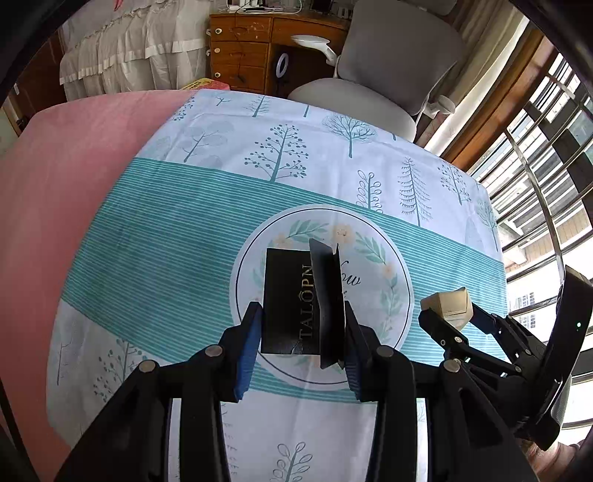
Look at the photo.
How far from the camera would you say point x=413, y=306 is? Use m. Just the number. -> 0.233
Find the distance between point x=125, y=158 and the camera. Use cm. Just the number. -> 40.9
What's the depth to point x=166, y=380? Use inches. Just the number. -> 2.6
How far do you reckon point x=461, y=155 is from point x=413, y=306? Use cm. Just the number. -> 95.7
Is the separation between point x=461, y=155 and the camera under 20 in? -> no
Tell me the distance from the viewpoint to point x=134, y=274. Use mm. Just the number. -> 199
